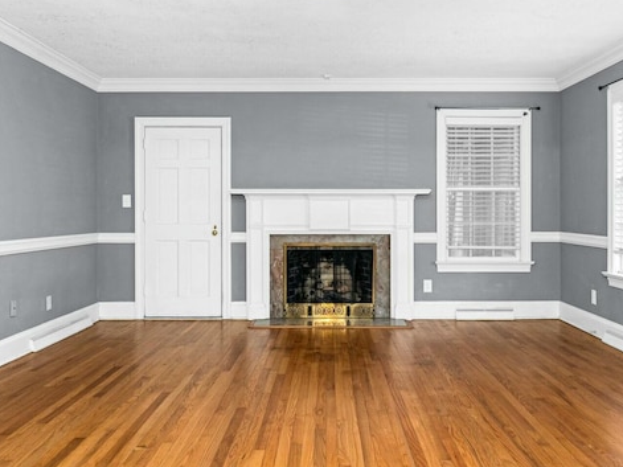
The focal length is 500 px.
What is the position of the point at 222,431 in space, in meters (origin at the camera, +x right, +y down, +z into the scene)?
(-0.48, 1.07, 2.74)

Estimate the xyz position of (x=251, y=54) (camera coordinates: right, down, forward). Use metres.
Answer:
(-0.55, -1.68, 4.64)

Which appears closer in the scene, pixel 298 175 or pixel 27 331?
pixel 27 331

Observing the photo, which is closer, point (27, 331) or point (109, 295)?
point (27, 331)

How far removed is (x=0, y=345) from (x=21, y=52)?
242 centimetres

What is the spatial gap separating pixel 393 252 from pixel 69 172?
347 cm

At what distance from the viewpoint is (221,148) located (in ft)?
18.5

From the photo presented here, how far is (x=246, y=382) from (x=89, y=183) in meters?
3.22

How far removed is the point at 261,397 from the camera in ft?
10.6

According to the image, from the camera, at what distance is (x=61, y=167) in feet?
16.1

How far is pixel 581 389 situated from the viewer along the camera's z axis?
3316mm

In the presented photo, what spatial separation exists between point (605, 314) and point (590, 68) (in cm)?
242

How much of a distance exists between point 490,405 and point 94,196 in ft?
15.2

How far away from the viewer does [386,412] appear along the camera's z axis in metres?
2.97

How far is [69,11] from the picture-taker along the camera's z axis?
370 centimetres

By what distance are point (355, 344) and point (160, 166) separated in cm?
298

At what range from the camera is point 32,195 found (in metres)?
4.44

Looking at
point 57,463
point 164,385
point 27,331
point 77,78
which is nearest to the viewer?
point 57,463

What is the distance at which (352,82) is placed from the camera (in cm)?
549

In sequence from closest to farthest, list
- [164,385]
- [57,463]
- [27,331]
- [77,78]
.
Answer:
[57,463] < [164,385] < [27,331] < [77,78]

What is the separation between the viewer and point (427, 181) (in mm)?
5564

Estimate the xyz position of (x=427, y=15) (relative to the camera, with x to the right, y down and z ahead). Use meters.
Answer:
(0.88, -1.64, 3.67)

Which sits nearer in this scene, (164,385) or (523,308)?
(164,385)
